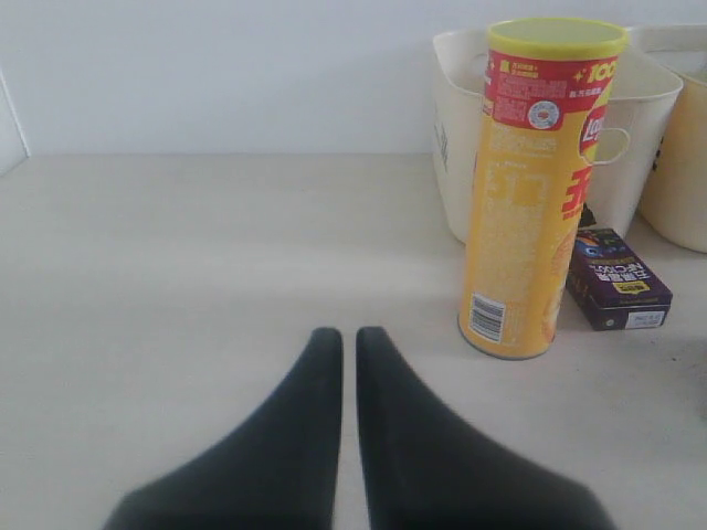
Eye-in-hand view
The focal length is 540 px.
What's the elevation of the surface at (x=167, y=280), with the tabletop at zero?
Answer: It's 0 centimeters up.
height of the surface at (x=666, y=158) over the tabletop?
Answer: Its height is 7 centimeters.
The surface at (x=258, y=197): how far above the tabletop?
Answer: It's 0 centimeters up.
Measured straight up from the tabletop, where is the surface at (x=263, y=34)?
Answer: Its height is 14 centimeters.
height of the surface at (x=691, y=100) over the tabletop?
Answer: It's 13 centimeters up.
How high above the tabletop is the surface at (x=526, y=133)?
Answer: Its height is 16 centimeters.
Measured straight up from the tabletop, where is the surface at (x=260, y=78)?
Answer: It's 9 centimeters up.
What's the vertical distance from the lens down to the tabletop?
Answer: The camera is at 26 centimeters.
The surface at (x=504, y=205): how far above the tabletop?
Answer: Its height is 11 centimeters.
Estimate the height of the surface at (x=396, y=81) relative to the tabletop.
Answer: Its height is 9 centimeters.
